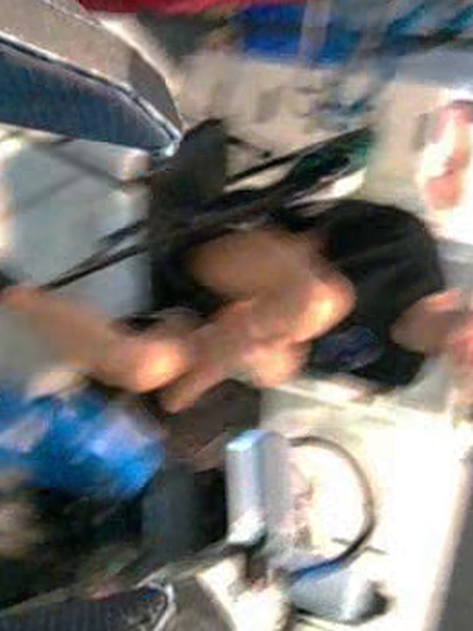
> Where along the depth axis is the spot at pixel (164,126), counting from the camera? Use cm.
9.8 cm.
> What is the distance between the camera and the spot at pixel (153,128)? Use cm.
9.8 cm.
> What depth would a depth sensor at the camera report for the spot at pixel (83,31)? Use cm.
8.0 cm.
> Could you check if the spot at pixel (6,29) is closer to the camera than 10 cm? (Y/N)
Y.
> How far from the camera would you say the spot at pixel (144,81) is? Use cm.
9.2 cm.
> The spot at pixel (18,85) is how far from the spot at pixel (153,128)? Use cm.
2.1 cm.
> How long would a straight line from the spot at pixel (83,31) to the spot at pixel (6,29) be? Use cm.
1.1 cm.
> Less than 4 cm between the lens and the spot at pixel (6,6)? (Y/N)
N.
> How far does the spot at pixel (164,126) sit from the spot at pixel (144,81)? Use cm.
0.8 cm.
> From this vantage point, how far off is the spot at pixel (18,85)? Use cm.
8.1 cm.
